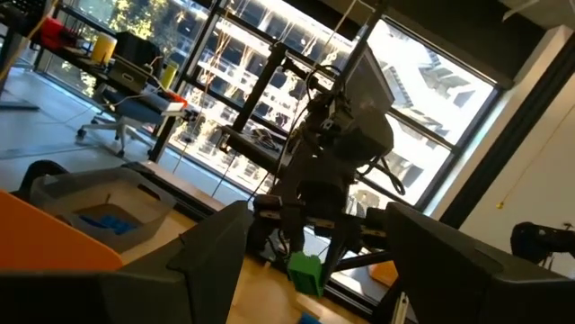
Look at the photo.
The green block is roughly 4.3 centimetres across.
